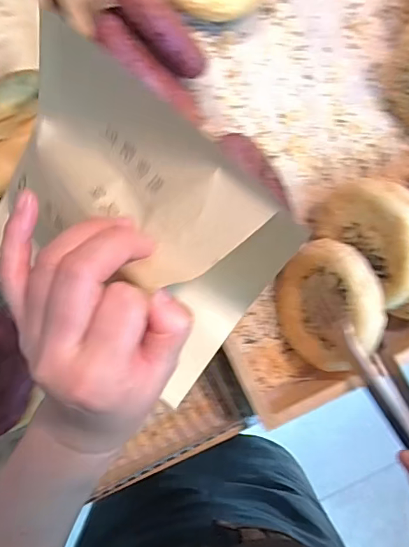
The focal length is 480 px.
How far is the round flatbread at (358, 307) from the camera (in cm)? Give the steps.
Endpoints: (328, 238), (328, 373)
True size ~ 12.6 cm
Apparent size = 373 - 238 = 135 px
Distance from the camera = focal length * true size / apparent size = 480 * 12.6 / 135 = 44.8 cm
